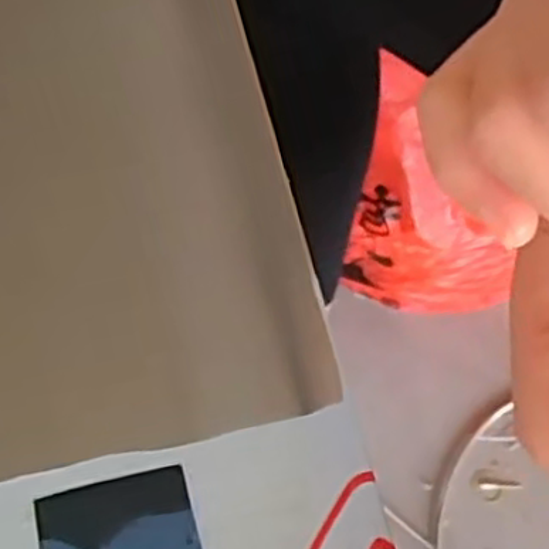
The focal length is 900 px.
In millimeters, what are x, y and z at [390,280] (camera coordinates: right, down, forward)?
(108, 7, 830)

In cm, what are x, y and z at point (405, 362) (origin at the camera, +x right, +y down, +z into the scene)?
(12.4, 8.4, 84.5)

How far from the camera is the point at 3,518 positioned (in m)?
0.346

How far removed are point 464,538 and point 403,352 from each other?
18.3 cm

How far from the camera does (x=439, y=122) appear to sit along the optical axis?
0.178m

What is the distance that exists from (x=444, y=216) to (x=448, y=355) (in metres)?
0.178

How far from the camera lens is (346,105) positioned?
0.573 meters

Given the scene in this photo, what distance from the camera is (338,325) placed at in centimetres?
86.0

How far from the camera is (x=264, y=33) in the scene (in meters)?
0.553

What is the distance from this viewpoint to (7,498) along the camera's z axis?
351 millimetres

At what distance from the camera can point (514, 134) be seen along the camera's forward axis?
0.152 m

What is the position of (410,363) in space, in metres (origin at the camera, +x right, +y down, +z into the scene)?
(0.129, 0.086, 0.844)

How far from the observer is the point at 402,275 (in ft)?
2.693

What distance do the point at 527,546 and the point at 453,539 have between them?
0.213 ft

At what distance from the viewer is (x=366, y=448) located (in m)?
0.808

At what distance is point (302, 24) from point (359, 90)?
53 millimetres
